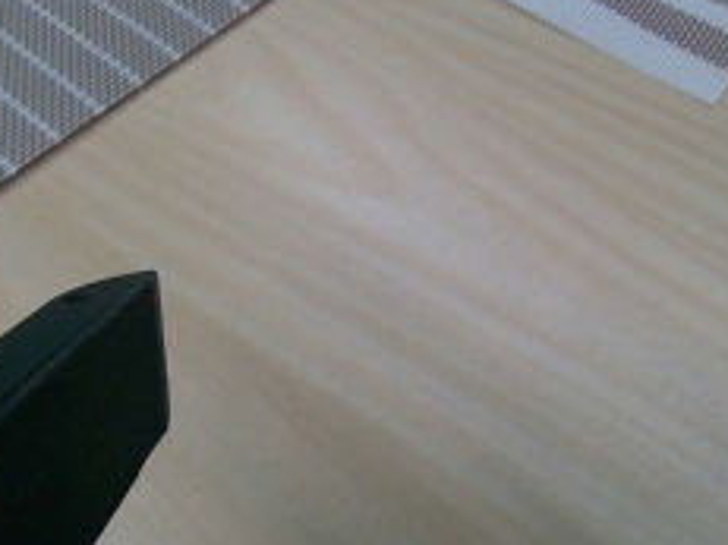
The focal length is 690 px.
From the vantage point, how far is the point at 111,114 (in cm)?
18.9

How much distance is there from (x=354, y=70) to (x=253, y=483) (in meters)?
0.116

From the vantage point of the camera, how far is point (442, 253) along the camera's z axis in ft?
0.546

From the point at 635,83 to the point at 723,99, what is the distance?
0.026 metres

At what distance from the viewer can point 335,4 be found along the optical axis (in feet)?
0.687

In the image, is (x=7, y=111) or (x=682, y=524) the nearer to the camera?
(x=682, y=524)

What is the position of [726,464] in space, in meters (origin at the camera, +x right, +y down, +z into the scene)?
(0.076, 0.040, 0.139)

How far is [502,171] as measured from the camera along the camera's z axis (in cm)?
17.7

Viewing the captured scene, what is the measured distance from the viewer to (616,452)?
0.465 feet

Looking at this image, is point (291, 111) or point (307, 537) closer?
point (307, 537)

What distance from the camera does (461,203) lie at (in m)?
0.173

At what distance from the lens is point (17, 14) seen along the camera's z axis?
0.673 ft

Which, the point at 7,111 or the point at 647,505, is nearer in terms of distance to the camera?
the point at 647,505

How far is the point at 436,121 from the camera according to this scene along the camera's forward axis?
0.186m

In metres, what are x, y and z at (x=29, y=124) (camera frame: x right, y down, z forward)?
(-0.088, -0.039, 0.186)

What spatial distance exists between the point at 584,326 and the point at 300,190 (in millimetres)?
78

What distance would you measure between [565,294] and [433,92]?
70 mm

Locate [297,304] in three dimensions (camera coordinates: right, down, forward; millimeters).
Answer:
(-15, 7, 161)

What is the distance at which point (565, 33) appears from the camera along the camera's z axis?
20.1cm
